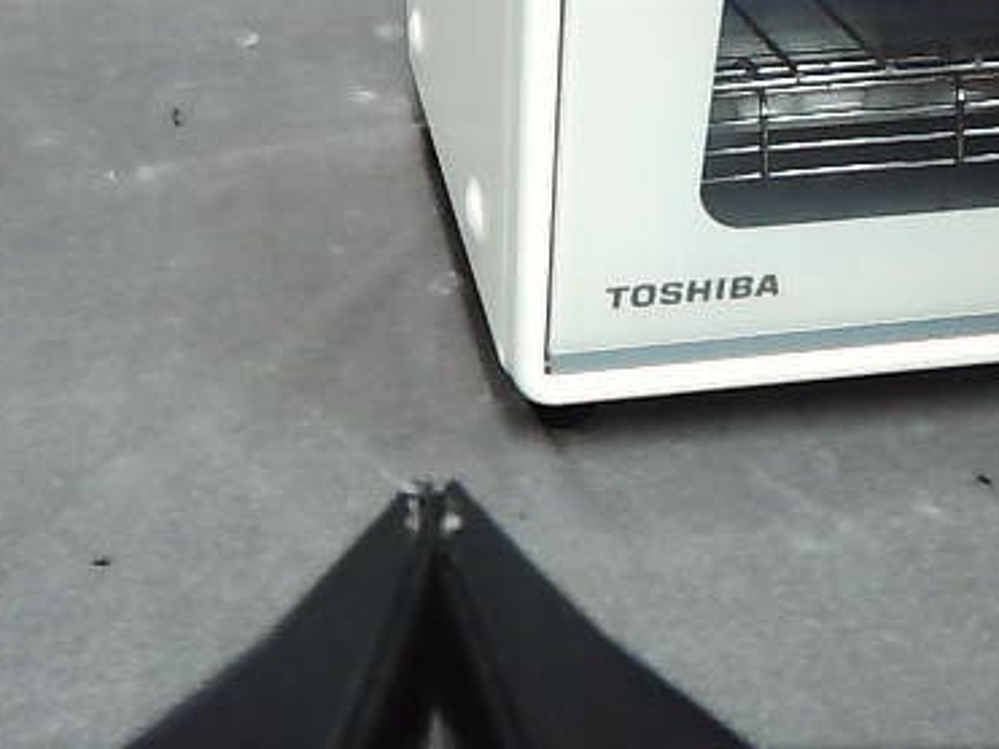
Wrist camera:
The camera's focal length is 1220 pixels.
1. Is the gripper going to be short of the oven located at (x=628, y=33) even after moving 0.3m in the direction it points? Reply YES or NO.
NO
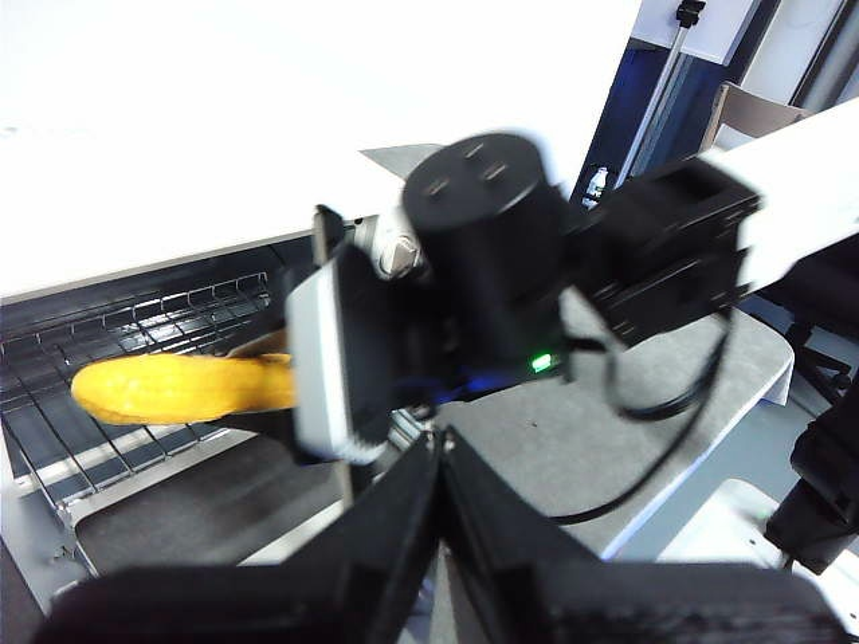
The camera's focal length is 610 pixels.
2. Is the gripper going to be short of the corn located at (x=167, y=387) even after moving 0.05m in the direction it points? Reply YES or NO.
YES
